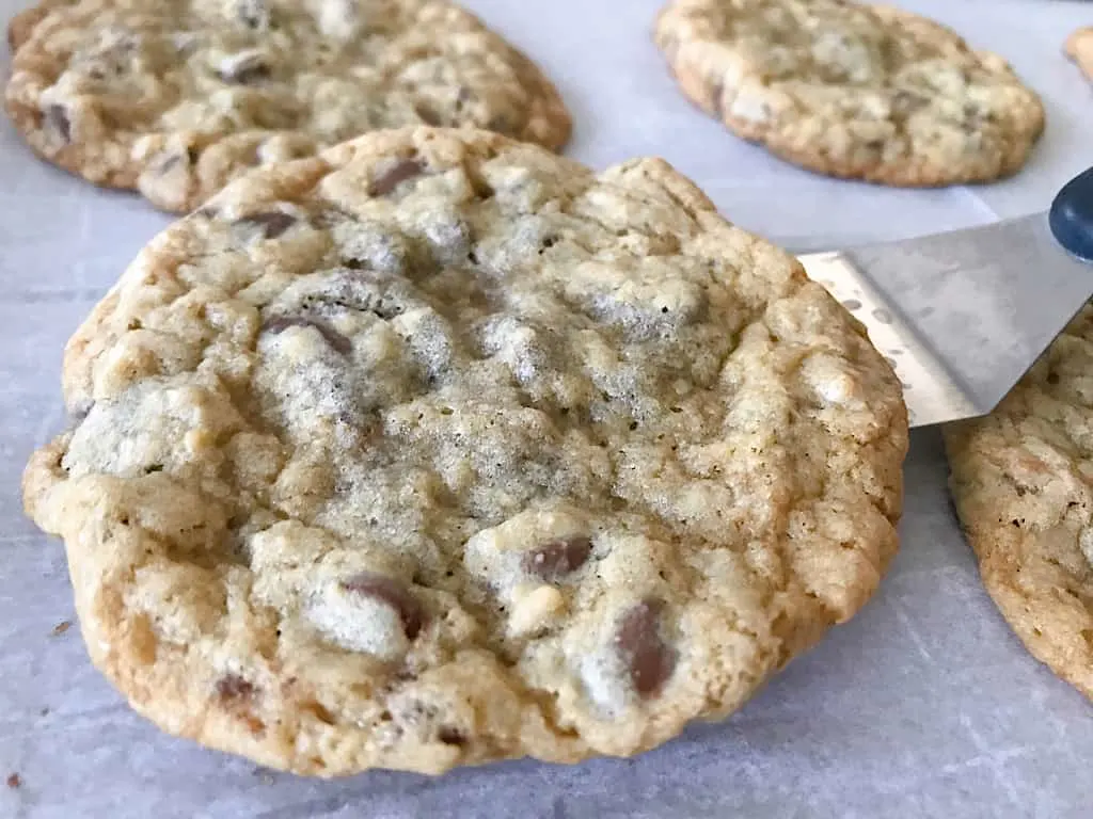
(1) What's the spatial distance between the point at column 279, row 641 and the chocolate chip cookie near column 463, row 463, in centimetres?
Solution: 2.9 centimetres
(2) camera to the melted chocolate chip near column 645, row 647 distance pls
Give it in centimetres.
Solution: 15.6 centimetres
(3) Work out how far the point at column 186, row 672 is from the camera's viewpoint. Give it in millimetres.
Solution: 153 millimetres
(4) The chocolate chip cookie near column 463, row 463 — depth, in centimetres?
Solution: 17.1 centimetres
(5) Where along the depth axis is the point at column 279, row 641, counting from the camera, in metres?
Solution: 0.154 metres
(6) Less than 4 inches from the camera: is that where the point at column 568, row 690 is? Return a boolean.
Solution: false
